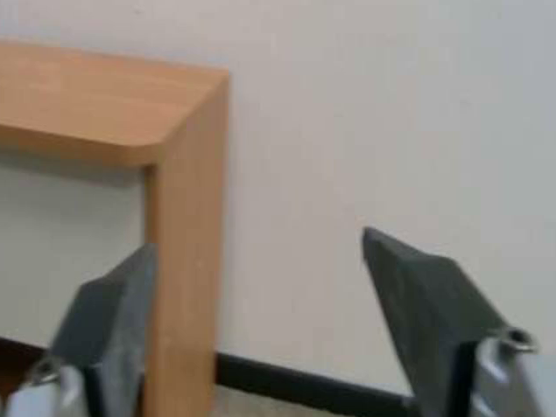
Question: Which lies at a shorter distance from the camera: the spot at <90, 107> or the spot at <517, 177>?
Answer: It's the spot at <90, 107>.

Question: Which lies at a shorter distance from the camera: the spot at <302, 401> or the spot at <541, 12>?
Answer: It's the spot at <541, 12>.

Question: From where this photo was taken, how far away is the spot at <554, 24> in mm?
Answer: It's 623 millimeters away.

Question: What's the camera depth reading for the spot at <229, 78> in mm?
Answer: The camera is 635 millimeters from the spot at <229, 78>.

Question: Measure the spot at <517, 177> to the spot at <554, 24>, straight line. [mm]
Answer: The distance is about 165 millimeters.

